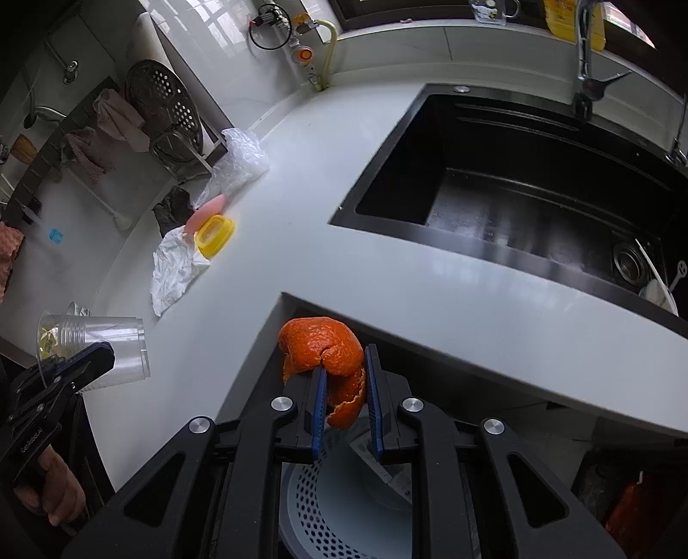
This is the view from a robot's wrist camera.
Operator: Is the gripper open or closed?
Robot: Partly closed, gripping something
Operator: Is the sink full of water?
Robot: No, the sink has no pool of water in it.
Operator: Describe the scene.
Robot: A black gripper holds a piece of orange peel above a light perforated bin in a kitchen. Around it is a white countertop with a black sink, a crumpled clear bag, white tissue and a few small items. At the left, another gripper, with a hand near it, holds a clear plastic cup.
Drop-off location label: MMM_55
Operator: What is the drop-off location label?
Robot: The drop-off location label is MMM_55.
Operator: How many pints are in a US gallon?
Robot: There are 8 US pints in a US gallon.
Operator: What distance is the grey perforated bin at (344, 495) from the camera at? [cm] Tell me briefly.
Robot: Close to 35.6 centimetres.
